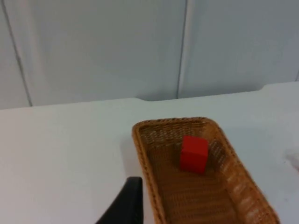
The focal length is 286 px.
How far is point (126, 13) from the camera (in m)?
0.657
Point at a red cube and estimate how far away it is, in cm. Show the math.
Pixel: (194, 153)
Opposite edges: (191, 171), (196, 137)
Span in the image = √((196 - 191)² + (171 - 137)²) = 34 px
Real span ≈ 6.9 cm
Distance from the camera = focal length · real span / span in the image = 286 · 6.9 / 34 = 58.0 cm
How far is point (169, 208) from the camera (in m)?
0.508
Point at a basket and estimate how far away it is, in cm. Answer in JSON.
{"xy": [233, 173], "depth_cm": 53.7}
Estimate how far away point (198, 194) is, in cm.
53.5
